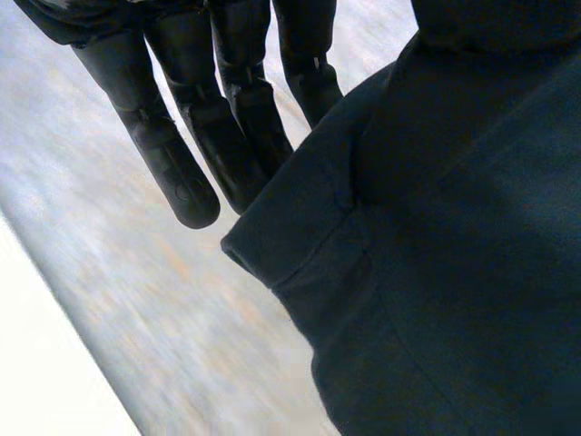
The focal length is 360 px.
The distance from the camera to the point at <102, 365> is 24.8 in.
Of the point at <121, 316> and the point at <47, 398>, the one farther from the camera is the point at <121, 316>.
From where the picture was taken, the point at <111, 169> is about 27.4 in away.
